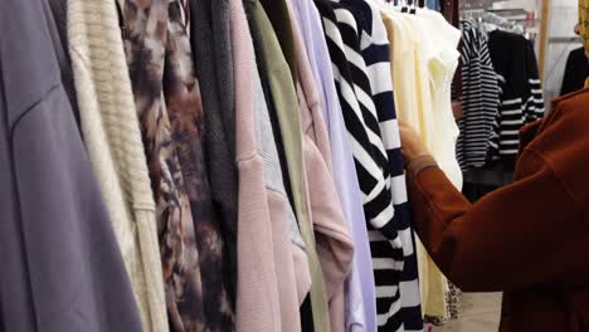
Query: Which is nearest the camera out of the black garment located at [476, 99] and the hanging garment located at [412, 116]?
Result: The hanging garment is closer to the camera.
Query: Need the farther of the spot at [364, 24] and the spot at [505, 102] from the camera.
Result: The spot at [505, 102] is deeper.
Query: what depth is the spot at [582, 278] at
Give it in metres.
Result: Depth: 1.68 meters.
Query: Say the depth of the spot at [56, 244]. Give it in metres.
Result: 1.14 meters or so.
Query: how far away is the hanging garment located at [412, 116] from the black garment located at [476, 99]
Give it in metres.
Result: Best guess: 1.32 meters.
